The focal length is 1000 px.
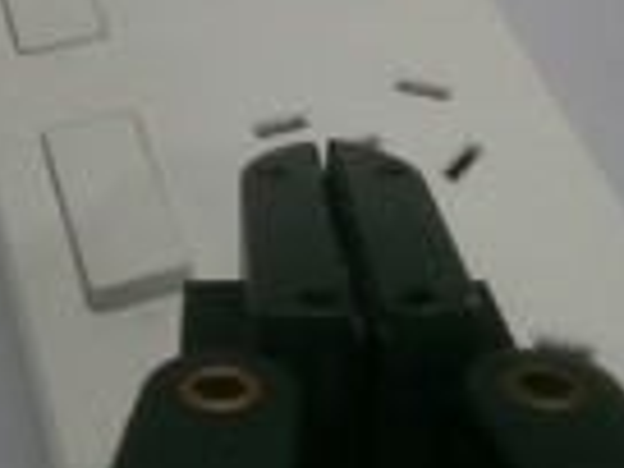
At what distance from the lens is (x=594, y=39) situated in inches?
7.69

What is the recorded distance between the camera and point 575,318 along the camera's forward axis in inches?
5.34

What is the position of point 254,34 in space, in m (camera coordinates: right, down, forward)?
(-0.009, -0.031, 0.152)

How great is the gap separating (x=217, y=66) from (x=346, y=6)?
24 millimetres

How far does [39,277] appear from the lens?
0.127 metres

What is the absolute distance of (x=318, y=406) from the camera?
0.264 feet

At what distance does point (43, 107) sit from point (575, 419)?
0.311 feet

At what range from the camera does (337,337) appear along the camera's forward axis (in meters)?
0.079

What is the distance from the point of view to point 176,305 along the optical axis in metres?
0.129

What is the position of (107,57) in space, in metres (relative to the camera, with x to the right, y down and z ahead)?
(-0.031, -0.027, 0.147)

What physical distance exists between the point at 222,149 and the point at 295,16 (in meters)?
0.028

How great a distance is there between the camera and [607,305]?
138 millimetres

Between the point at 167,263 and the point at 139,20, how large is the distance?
43 millimetres

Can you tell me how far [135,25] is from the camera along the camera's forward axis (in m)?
0.150

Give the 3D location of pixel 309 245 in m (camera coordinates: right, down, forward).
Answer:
(0.000, 0.001, 0.087)

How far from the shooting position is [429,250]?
8.7 cm

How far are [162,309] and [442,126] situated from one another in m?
0.051

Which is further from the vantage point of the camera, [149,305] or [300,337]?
[149,305]
